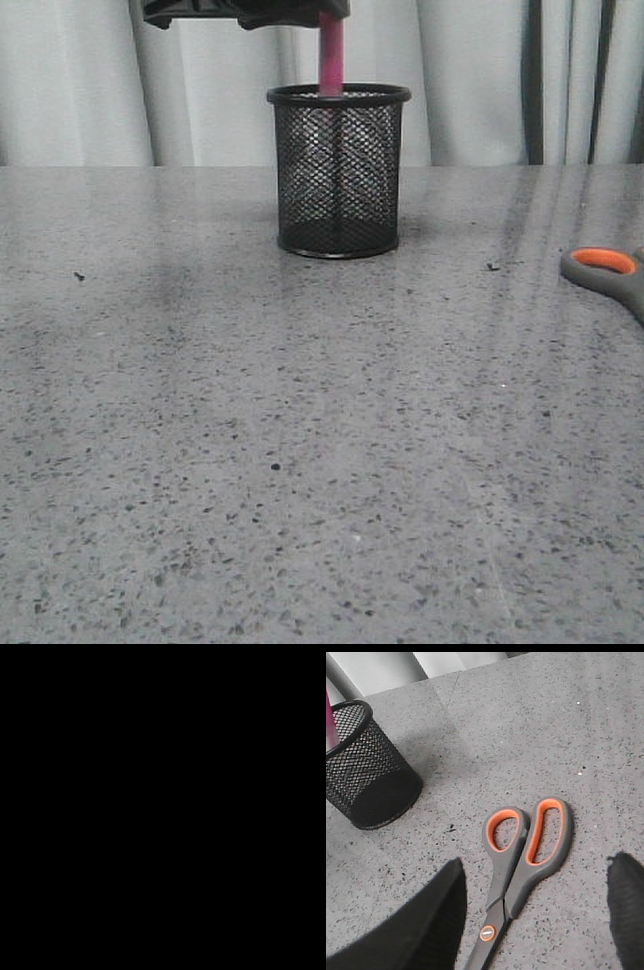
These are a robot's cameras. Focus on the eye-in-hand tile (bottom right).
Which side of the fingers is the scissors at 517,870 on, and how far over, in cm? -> left 1.5 cm
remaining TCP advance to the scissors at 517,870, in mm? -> about 140 mm
